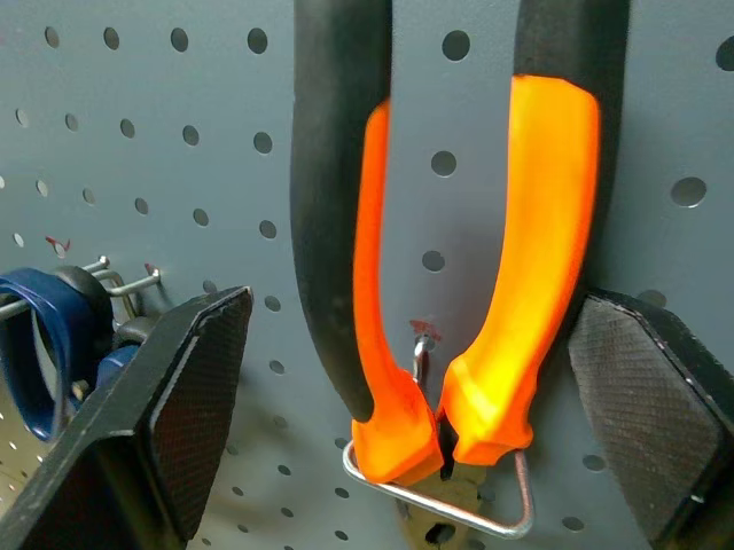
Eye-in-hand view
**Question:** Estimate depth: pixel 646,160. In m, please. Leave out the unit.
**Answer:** 0.093

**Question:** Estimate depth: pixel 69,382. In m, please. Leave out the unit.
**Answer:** 0.139

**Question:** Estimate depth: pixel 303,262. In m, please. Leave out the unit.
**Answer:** 0.071

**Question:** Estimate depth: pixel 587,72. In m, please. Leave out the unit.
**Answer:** 0.067

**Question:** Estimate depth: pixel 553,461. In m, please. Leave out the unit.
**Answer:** 0.126

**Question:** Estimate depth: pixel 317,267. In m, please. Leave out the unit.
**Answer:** 0.070

